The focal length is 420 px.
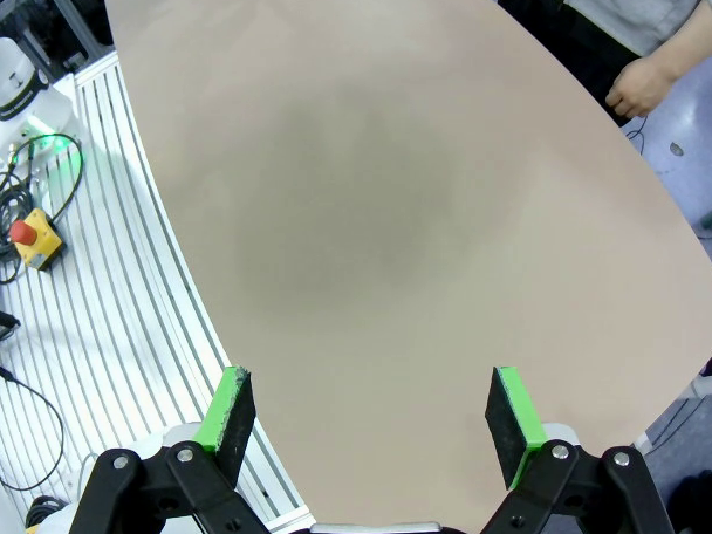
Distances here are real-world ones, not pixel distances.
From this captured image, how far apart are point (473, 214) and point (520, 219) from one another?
2.24 inches

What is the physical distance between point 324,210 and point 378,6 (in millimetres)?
374

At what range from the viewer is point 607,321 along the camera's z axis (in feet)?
1.398

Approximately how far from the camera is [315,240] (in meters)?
0.465

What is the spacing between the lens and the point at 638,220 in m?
0.464

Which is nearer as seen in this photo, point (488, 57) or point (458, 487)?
point (458, 487)

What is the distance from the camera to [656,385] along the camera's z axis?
39.9 centimetres

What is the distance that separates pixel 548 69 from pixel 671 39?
0.785ft

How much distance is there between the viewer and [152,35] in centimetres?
59.4

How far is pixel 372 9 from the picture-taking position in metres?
0.585

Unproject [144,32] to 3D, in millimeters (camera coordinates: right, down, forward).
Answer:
(-367, -410, 598)

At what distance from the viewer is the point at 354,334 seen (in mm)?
432

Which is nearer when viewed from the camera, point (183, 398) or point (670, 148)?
point (183, 398)

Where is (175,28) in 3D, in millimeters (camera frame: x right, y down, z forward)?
(-303, -402, 594)

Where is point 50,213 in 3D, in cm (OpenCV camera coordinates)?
(-58.0, -10.4, 66.2)

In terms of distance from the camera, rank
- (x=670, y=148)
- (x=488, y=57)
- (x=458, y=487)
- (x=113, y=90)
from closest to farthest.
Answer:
(x=458, y=487) < (x=488, y=57) < (x=113, y=90) < (x=670, y=148)

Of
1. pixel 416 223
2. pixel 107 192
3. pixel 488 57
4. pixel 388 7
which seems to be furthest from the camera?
pixel 107 192

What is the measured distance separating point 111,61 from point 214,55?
0.438m

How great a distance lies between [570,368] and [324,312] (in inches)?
10.76

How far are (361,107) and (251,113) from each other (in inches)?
5.67

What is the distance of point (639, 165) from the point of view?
1.605 feet

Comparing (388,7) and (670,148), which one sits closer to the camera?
(388,7)

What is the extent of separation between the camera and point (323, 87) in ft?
1.749
